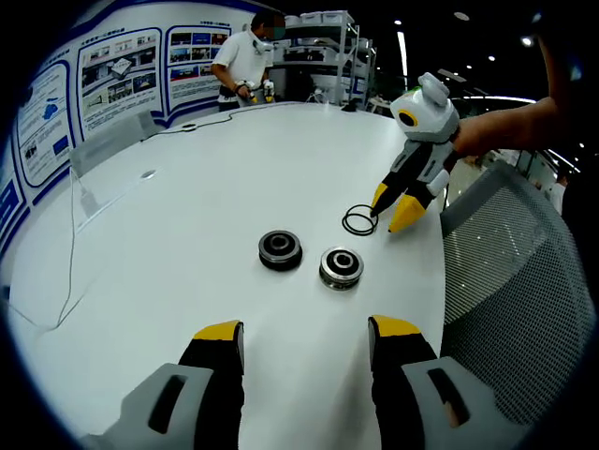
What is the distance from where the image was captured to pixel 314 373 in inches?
4.80

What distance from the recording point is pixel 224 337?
79 millimetres

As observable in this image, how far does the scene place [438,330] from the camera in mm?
143

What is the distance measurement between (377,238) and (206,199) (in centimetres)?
25.6

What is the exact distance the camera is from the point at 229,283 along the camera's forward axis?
17.8 centimetres

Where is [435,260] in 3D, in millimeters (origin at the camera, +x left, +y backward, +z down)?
(-169, -212, 38)

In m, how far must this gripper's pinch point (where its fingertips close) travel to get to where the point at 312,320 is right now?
0.045

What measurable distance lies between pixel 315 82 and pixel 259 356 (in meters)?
3.020

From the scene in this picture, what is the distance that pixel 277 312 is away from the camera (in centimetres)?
16.0

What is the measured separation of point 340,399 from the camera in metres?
0.105

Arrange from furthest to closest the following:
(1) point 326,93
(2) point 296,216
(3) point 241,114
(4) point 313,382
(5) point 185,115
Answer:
(1) point 326,93 > (5) point 185,115 > (3) point 241,114 > (2) point 296,216 > (4) point 313,382

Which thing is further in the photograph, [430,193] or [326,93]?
[326,93]

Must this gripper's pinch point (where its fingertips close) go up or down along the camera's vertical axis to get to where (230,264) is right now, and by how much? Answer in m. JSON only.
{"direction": "up", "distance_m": 0.023}

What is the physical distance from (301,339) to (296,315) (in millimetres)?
23

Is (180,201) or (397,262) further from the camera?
(180,201)

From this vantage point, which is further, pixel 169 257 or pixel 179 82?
pixel 179 82

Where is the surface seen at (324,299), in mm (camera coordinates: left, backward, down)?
(-19, -173, 63)

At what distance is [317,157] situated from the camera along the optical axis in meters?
0.420

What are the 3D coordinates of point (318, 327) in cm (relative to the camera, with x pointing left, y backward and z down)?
(-1.3, -15.2, 8.1)

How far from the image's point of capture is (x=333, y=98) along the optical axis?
2.054 metres

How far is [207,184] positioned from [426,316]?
1.224 ft

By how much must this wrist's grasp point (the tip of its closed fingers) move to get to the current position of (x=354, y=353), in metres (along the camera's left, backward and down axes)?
(-0.037, -0.019, 0.041)

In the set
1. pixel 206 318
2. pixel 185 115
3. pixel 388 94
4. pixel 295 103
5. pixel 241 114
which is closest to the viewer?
pixel 206 318

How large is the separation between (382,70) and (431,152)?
563.7 centimetres

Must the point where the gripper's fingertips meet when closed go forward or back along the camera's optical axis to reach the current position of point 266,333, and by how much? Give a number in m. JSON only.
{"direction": "forward", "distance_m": 0.030}

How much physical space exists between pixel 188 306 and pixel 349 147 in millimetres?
510

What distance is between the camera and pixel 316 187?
320 mm
